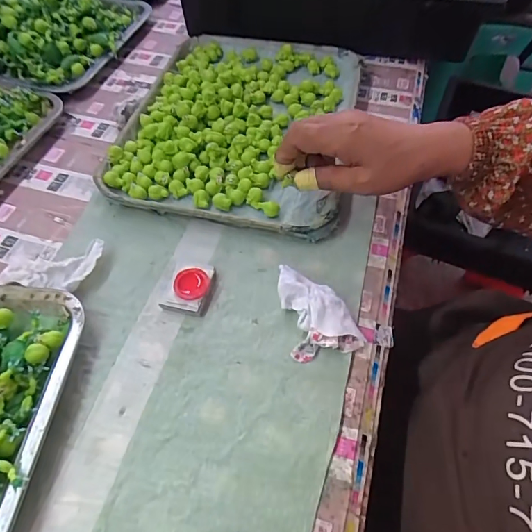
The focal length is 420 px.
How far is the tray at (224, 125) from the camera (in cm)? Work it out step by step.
Edges: (95, 175), (338, 220)
Real size ≈ 31.0 cm
Apparent size = √((338 - 95)² + (220 - 175)²) = 247 px
Distance from the camera = focal length · real size / apparent size = 420 · 31.0 / 247 = 52.7 cm
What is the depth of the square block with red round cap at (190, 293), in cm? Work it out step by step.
Edges: (192, 264), (182, 312)
Real size ≈ 4.5 cm
Apparent size = √((192 - 182)² + (312 - 264)²) = 49 px
Distance from the camera = focal length · real size / apparent size = 420 · 4.5 / 49 = 38.6 cm
